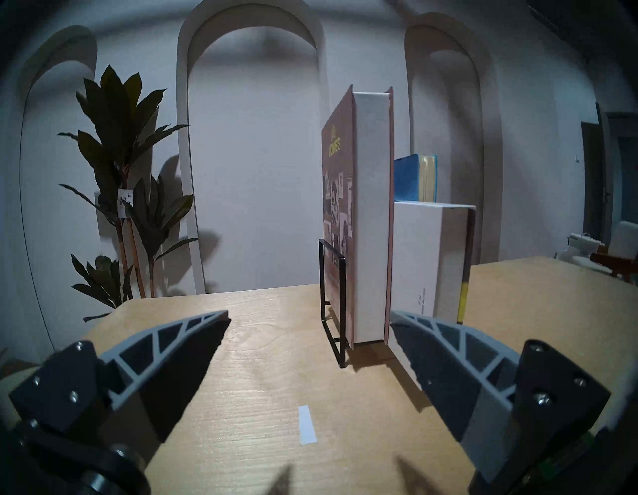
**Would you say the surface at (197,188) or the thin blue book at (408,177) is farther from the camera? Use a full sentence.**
Of the surface at (197,188) and the thin blue book at (408,177), the camera is farther from the surface at (197,188).

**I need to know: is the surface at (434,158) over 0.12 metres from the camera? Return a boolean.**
True

